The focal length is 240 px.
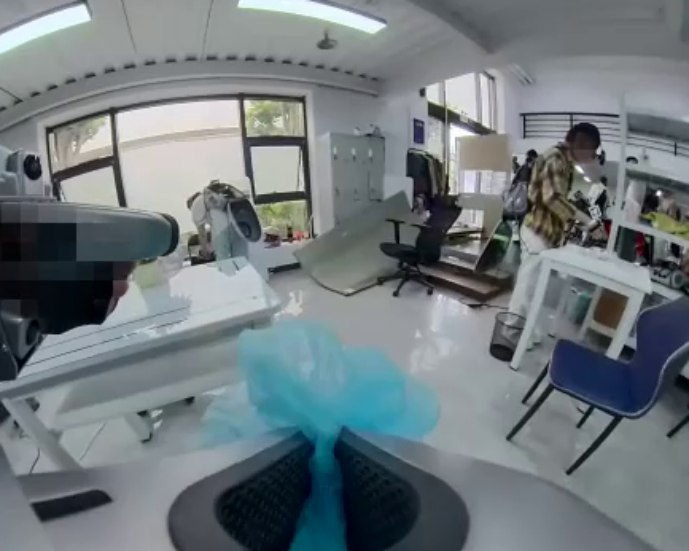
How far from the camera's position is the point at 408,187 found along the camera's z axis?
3692 mm

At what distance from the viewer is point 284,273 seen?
345.0 cm

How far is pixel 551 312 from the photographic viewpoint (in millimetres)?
2017

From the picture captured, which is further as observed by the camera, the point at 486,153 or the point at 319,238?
the point at 486,153

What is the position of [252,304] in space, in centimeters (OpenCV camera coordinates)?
(-20.6, 6.3, 51.1)

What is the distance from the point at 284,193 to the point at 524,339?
11.399ft

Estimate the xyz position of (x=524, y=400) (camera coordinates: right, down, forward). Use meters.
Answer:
(1.001, 0.646, 1.047)

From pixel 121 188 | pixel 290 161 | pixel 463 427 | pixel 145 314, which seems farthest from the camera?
pixel 290 161

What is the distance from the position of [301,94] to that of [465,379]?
4.028m

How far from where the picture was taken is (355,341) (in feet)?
5.659

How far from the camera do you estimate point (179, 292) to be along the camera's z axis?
0.613 m

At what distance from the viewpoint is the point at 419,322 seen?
6.461 feet

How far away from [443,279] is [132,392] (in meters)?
2.827

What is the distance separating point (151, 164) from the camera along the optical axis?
249.2 centimetres

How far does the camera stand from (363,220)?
3369 mm

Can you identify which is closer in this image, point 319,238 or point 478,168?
point 319,238

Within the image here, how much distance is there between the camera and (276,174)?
3.460 meters

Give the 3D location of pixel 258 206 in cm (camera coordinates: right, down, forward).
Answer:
(-125.7, -105.0, 343.8)

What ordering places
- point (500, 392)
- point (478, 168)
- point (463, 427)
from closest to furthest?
point (463, 427)
point (500, 392)
point (478, 168)

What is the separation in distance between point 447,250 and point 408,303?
1480 millimetres

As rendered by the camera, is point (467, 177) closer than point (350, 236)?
No

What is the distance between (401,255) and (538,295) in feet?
4.875

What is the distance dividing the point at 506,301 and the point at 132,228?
283.8cm
